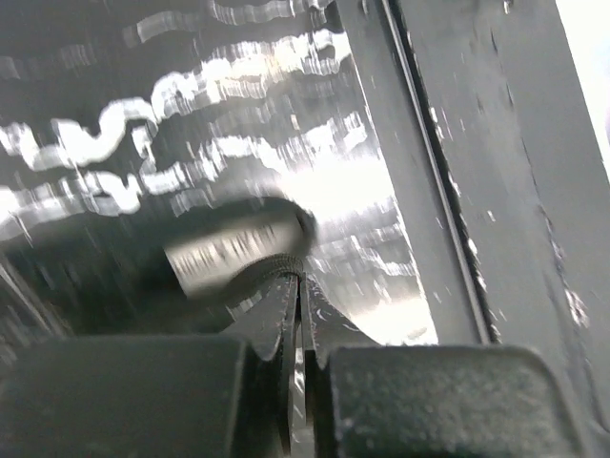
**Tell me the distance from the viewpoint to the spot at (x=527, y=56).**
10.8 in

**Tell me the distance from the viewpoint to the spot at (x=498, y=67).**
10.7 in

**Tell me the distance from the viewpoint to the spot at (x=404, y=28).**
10.6 in

